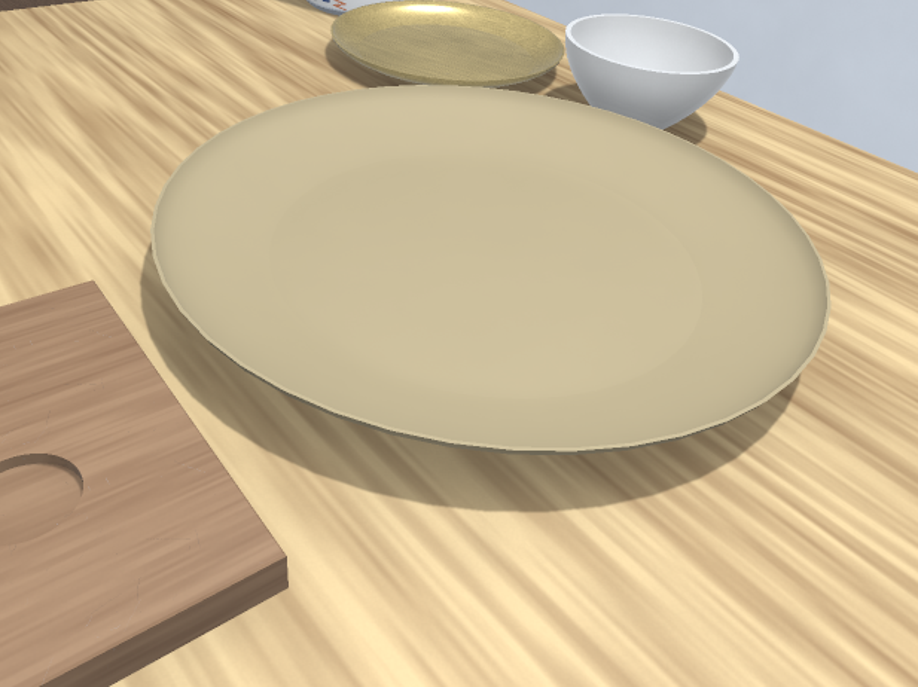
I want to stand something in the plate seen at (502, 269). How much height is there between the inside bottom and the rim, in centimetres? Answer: About 1.7 cm
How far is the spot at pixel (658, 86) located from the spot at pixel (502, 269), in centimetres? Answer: About 14.1 cm
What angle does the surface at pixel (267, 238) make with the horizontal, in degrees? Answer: About 13 deg
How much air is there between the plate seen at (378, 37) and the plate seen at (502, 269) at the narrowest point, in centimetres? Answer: About 2.6 cm
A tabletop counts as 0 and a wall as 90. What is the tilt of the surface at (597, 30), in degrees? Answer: About 75 deg
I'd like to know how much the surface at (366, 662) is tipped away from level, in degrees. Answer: About 0 deg
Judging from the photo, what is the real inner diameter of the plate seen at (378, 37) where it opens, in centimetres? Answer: About 13.0 cm
